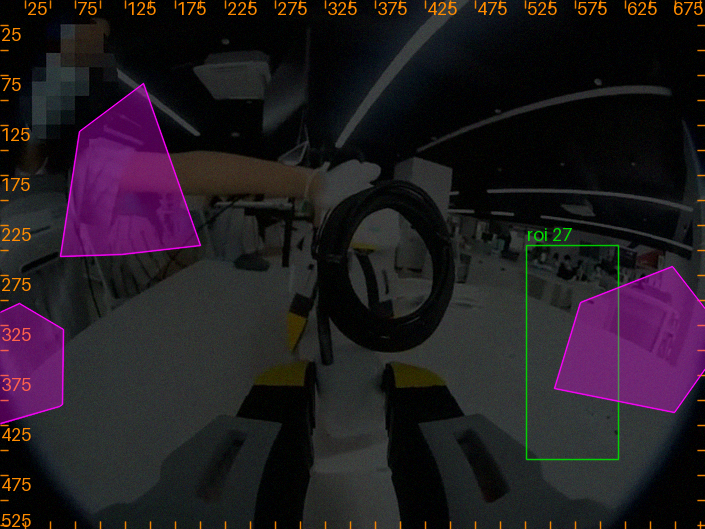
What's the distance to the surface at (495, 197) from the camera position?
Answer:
Approx. 4.663 metres
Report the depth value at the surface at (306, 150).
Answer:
Approx. 0.763 metres
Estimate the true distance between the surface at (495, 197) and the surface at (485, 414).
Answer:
Approx. 5.862 metres
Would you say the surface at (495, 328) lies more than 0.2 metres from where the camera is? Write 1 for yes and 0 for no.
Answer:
1
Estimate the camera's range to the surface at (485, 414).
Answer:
Approx. 0.164 metres
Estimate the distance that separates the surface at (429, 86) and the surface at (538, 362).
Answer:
Approx. 3.192 metres
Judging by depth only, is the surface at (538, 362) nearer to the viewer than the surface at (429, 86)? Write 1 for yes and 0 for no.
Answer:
1
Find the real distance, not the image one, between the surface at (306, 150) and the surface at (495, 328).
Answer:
Approx. 0.794 metres
